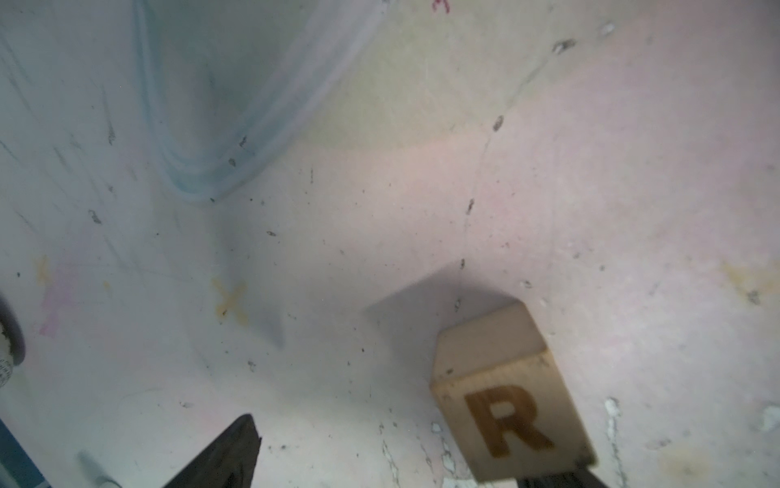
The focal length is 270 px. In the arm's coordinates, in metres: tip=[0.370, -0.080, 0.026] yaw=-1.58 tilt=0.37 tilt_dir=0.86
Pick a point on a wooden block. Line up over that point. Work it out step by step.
Wooden block: pixel (499, 390)
Spot straight below the gripper: (391, 390)
Offset right in the image ~ 0.035 m
Offset up in the image ~ 0.026 m
Image right, in the arm's axes = (cos(yaw), sin(yaw)) = (cos(-1.58), sin(-1.58)) = (-0.009, -1.000)
Image up, in the arm's axes = (-sin(yaw), cos(yaw)) = (1.000, -0.009)
Move = offset right * image right + offset up * image up = 0.035 * (-0.009, -1.000) + 0.026 * (1.000, -0.009) = (0.026, -0.035) m
Goal = tip + move = (0.370, -0.080) + (0.026, -0.035) = (0.396, -0.115) m
Length of the move = sqrt(0.026**2 + (-0.035)**2) = 0.044 m
Lined up before the move (within 0.02 m)? 0.044 >= 0.02, so no
